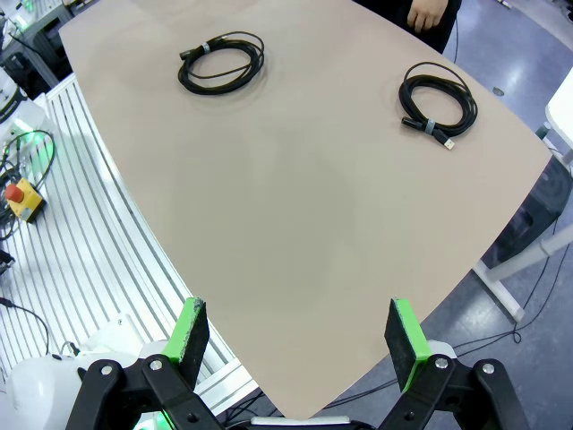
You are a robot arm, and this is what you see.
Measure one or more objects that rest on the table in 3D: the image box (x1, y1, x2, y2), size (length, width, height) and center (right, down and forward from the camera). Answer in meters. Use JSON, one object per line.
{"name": "coiled black cable", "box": [398, 62, 478, 150], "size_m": [0.160, 0.135, 0.019], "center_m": [0.248, -0.184, 0.469]}

